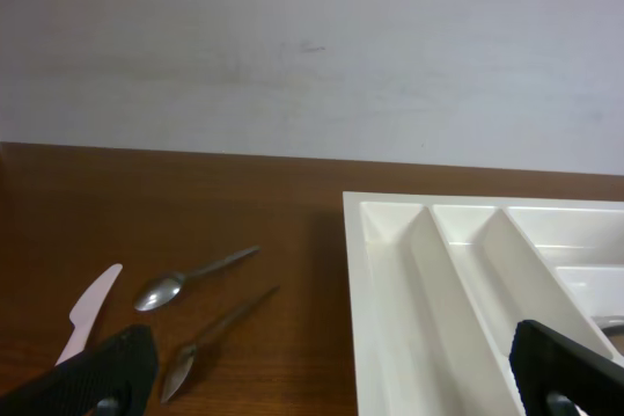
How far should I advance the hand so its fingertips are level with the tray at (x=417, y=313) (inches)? 7.7
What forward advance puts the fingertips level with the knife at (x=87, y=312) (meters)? 0.173
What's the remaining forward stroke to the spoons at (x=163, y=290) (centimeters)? 19.0
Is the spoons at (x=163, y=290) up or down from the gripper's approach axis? down
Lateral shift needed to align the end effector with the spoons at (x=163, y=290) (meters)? left by 0.151
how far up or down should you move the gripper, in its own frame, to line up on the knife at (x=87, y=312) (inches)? down by 5.7
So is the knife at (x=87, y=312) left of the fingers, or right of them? left
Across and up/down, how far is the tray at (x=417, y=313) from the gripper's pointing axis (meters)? right by 0.074, then down by 0.165
